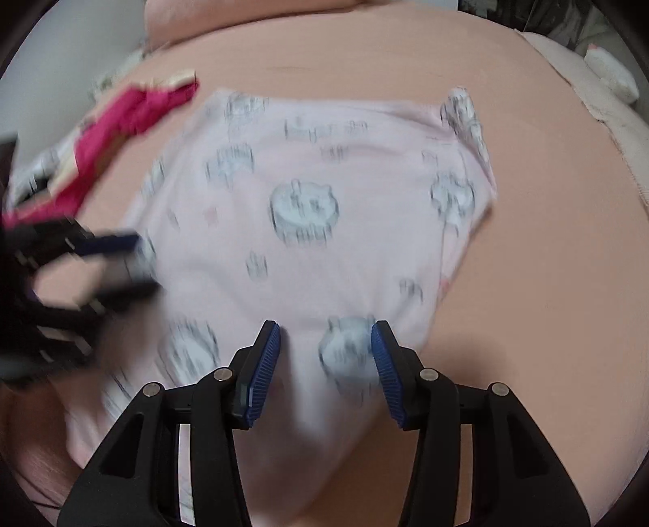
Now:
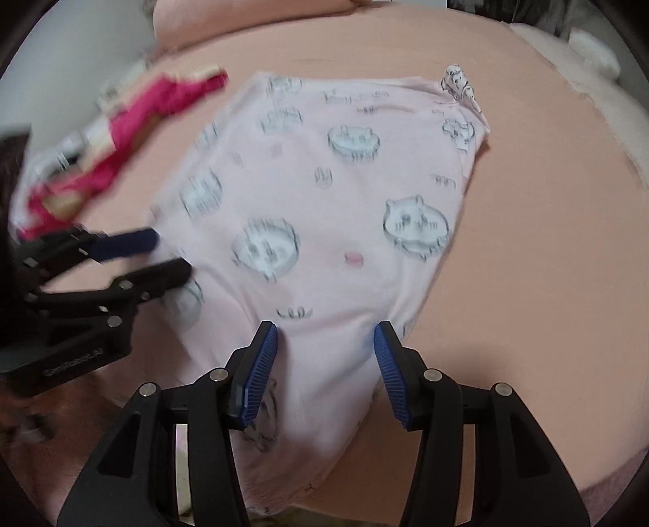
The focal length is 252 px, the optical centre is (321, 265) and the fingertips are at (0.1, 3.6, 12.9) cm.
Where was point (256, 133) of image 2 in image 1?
[199, 182]
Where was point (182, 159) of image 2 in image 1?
[128, 207]
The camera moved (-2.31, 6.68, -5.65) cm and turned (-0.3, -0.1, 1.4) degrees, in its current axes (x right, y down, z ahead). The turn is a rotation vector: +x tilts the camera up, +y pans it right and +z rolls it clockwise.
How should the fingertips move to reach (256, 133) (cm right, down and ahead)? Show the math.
In image 1: (199, 182)
Lens distortion: noticeable, but triangulation still works here
Without the rotation = (199, 182) rotated by (0.3, 0.1, -1.4) degrees = (197, 184)
Shift in x = 197 - 256 = -59 px
Pixels from centre = 197 - 321 = -124 px
Depth = (focal length * move right - pixels from centre * move ahead) / shift = (252 * (-2.31) - (-124) * (-5.65)) / (-59) = (-582.12 - 700.6) / (-59) = -1282.72 / (-59) = 21.7 cm
Right of the camera ~ -6.4 cm
Down from the camera ~ -13.0 cm
From the fingertips = (right, down, depth) - fingertips = (-6.4, -13.0, 21.7) - (0.1, 3.6, 12.9) = (-6.5, -16.6, 8.8) cm
Between the fingers? no
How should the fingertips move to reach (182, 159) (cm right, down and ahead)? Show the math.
In image 1: (128, 207)
Lens distortion: too large to triangulate
Depth ~ 23.1 cm
Right of the camera ~ -15.5 cm
Down from the camera ~ -11.8 cm
From the fingertips = (right, down, depth) - fingertips = (-15.5, -11.8, 23.1) - (0.1, 3.6, 12.9) = (-15.6, -15.4, 10.2) cm
Between the fingers? no
